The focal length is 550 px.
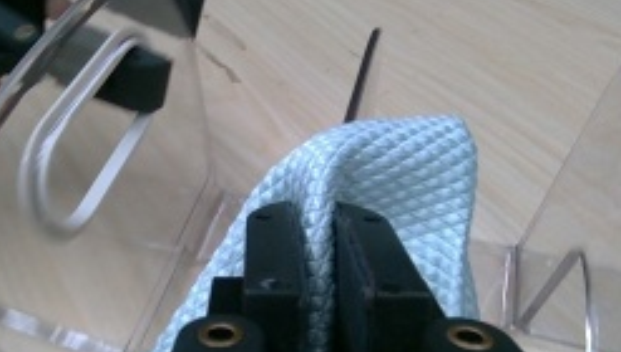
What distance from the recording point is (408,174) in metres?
0.11

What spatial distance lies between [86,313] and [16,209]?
0.278 feet

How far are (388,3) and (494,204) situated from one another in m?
0.20

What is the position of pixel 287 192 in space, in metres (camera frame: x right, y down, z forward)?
(-0.004, 0.003, 0.102)

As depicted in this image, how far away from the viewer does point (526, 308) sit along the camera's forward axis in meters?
0.26

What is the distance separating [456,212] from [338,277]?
3.5cm

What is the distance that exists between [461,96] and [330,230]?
287 mm

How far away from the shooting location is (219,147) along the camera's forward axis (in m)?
0.33

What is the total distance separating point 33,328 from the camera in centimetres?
24.3

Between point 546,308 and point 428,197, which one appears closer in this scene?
point 428,197

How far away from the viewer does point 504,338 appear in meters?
0.07

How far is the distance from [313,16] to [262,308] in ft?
1.24

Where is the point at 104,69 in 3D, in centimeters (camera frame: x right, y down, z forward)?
(-6.6, -3.4, 17.2)

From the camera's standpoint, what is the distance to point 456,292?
4.27 inches

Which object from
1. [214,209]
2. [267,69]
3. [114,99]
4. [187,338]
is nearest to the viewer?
[187,338]

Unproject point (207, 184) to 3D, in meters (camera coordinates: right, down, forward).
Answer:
(-0.059, 0.005, 0.307)

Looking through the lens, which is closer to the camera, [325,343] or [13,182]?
[325,343]

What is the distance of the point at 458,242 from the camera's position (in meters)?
0.11

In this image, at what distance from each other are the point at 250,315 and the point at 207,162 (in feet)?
0.83

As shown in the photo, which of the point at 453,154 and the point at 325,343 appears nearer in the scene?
the point at 325,343

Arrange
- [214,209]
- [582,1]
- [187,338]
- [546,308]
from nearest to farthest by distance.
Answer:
[187,338]
[546,308]
[214,209]
[582,1]

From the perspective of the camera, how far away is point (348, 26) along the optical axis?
0.41 m

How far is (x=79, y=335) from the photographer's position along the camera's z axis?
0.24 m
